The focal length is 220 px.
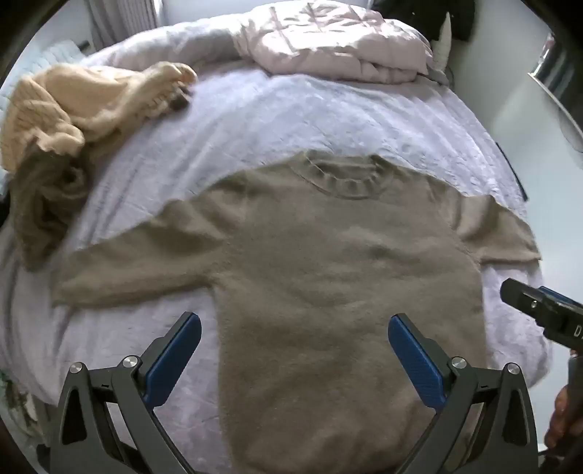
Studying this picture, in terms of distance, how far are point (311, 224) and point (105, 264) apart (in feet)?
1.165

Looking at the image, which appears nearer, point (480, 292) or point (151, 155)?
point (480, 292)

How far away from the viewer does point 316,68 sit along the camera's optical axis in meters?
0.454

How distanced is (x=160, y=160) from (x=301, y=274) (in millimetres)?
353

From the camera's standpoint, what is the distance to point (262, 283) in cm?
27.8

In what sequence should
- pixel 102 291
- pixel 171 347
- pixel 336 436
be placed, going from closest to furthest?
1. pixel 171 347
2. pixel 336 436
3. pixel 102 291

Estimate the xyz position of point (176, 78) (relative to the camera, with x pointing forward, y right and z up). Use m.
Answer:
(0.408, -0.306, 0.446)

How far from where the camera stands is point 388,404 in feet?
0.706

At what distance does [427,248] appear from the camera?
305 mm

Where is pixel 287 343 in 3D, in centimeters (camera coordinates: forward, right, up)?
(24.8, -0.7, -11.1)

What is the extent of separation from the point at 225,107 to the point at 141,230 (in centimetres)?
32.7

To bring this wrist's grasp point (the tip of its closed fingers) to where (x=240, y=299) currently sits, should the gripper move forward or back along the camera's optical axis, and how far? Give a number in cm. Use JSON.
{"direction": "forward", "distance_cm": 13.2}

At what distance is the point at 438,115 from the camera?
1.413 ft

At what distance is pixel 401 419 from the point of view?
7.98 inches

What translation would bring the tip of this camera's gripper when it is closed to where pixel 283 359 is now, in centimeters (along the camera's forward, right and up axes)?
(10.9, -1.1, -9.5)

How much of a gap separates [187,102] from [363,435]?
2.368ft

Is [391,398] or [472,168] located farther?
[472,168]

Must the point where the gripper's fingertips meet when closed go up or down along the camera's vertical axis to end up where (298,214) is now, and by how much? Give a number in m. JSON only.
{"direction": "up", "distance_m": 0.083}

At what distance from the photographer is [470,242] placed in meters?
0.305

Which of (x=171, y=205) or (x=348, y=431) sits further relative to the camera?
(x=171, y=205)

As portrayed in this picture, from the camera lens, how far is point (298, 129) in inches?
15.33

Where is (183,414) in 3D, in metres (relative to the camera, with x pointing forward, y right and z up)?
(0.209, -0.143, -0.217)

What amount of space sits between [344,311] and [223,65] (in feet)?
2.547

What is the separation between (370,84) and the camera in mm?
478

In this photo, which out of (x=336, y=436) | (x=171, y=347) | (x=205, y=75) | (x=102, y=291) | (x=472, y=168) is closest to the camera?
(x=171, y=347)

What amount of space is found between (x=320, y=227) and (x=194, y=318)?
0.237 m

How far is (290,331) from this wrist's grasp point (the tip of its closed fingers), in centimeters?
13.8
